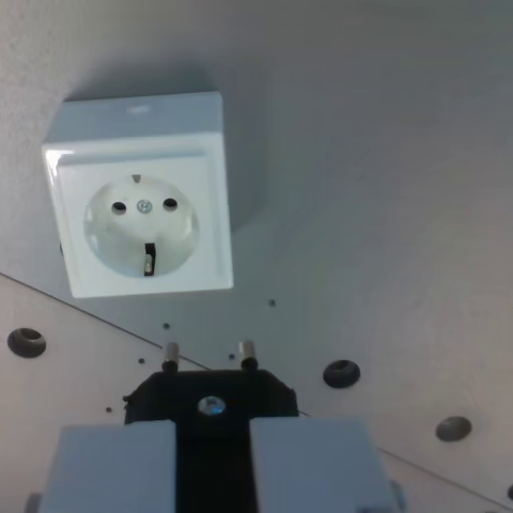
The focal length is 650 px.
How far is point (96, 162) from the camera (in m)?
0.216
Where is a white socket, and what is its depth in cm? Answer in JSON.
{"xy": [136, 165], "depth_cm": 21.6}
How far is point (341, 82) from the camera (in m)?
0.250
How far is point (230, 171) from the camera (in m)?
0.268
